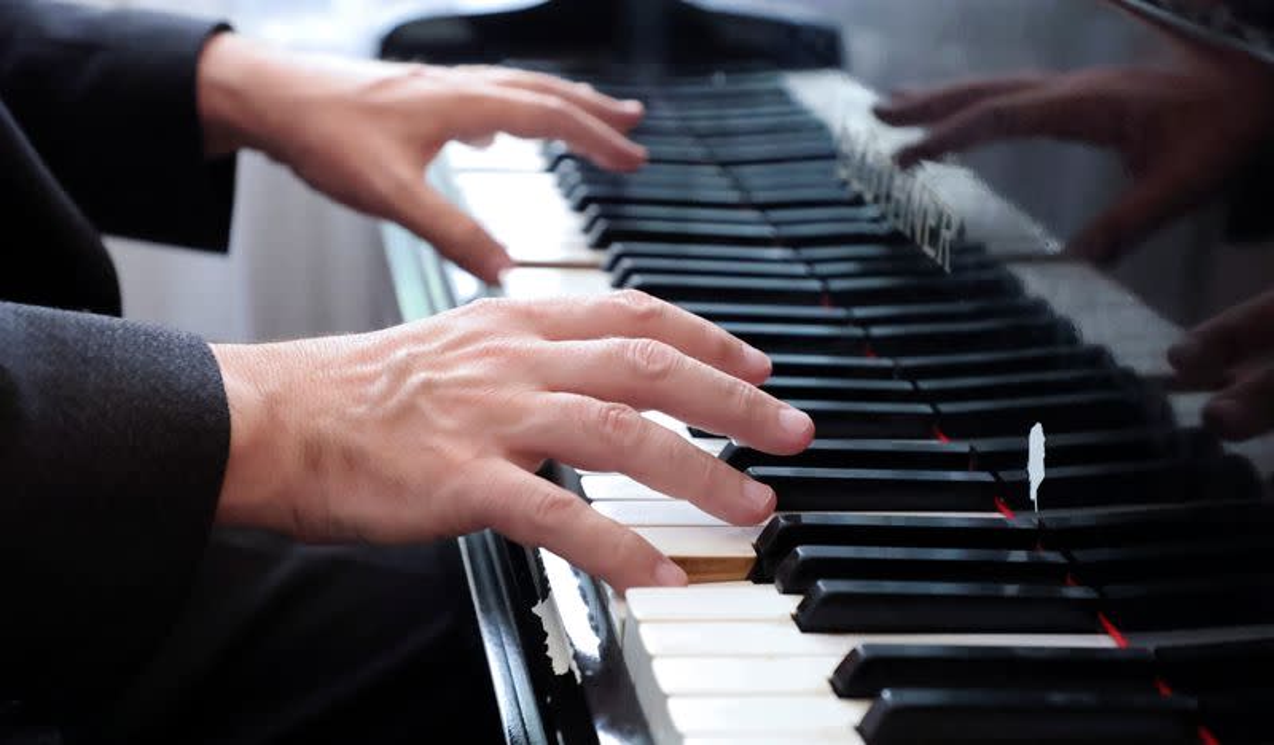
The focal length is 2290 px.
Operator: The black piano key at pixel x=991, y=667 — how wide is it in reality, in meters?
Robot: 0.011
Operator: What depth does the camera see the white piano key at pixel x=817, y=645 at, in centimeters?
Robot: 66.8
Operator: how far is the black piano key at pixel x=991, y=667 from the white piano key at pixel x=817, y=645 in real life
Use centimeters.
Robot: 5.1
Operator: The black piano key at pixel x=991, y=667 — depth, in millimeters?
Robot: 652
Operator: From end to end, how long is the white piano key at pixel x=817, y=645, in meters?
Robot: 0.142
